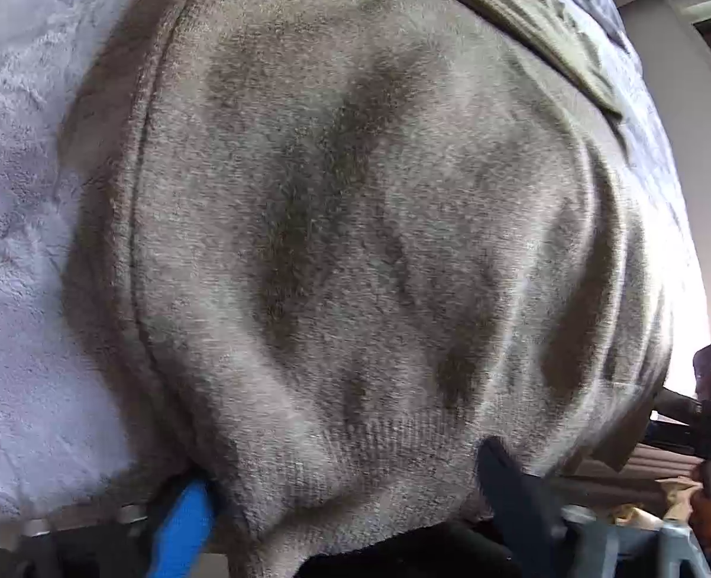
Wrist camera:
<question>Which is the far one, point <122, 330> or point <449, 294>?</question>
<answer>point <449, 294></answer>
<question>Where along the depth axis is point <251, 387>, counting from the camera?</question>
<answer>8.4 cm</answer>
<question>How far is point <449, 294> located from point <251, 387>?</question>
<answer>6.2 cm</answer>
